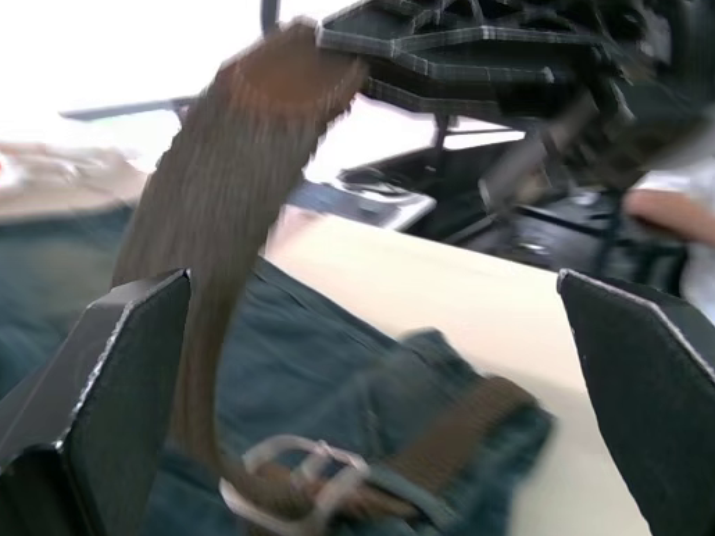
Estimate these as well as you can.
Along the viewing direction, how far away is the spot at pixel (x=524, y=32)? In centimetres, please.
approximately 13.1 centimetres
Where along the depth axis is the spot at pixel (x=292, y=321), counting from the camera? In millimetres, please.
approximately 422 millimetres
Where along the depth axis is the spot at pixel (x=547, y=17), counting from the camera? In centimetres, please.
approximately 13.7 centimetres
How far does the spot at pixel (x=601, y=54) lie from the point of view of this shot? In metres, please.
approximately 0.137 metres
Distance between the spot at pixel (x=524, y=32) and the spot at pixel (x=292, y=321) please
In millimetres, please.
approximately 320 millimetres
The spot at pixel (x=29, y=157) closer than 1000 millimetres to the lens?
yes
